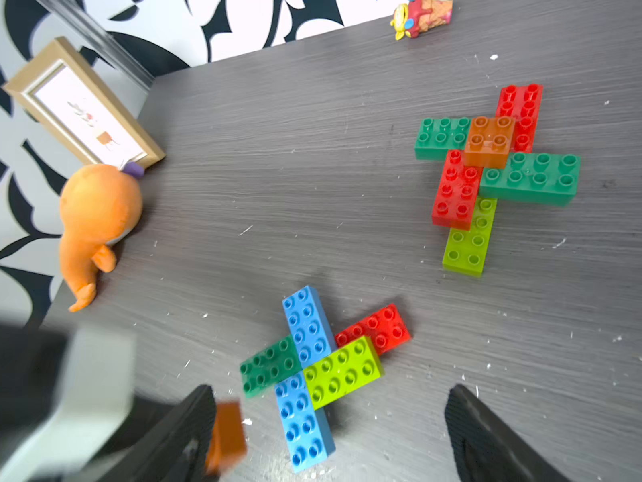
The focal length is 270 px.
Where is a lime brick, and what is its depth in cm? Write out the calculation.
Location: (350, 367)
Edge pixels: (308, 389), (377, 353)
Apparent size = √((377 − 308)² + (389 − 353)²) = 78 px
True size ≈ 6.6 cm
Depth = focal length × true size / apparent size = 270 × 6.6 / 78 = 22.8 cm
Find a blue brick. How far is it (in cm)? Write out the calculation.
Location: (305, 422)
Edge pixels: (283, 426), (324, 414)
Apparent size = √((324 − 283)² + (426 − 414)²) = 43 px
True size ≈ 3.6 cm
Depth = focal length × true size / apparent size = 270 × 3.6 / 43 = 22.6 cm
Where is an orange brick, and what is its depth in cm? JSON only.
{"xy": [486, 149], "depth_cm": 21.9}
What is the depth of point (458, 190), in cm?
23.7
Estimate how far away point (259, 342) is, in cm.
31.3
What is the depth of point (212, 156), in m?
0.473
